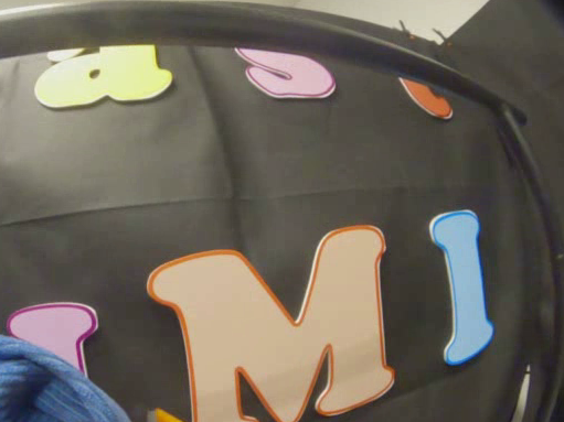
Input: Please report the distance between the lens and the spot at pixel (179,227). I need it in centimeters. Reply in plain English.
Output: 42 cm from the camera.
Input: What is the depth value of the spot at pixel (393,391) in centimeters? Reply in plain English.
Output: Close to 45 cm.
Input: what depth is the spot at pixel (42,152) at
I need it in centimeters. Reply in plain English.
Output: It's 40 cm away.
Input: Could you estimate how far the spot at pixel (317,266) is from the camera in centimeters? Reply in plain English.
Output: 46 cm.
